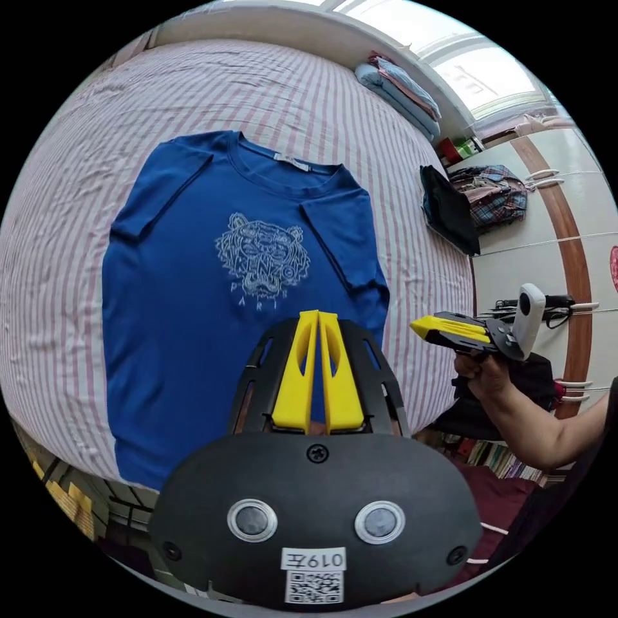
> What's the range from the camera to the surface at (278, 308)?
52.5 cm
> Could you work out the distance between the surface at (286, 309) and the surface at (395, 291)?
53.0 cm
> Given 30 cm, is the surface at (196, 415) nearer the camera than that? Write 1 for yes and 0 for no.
0
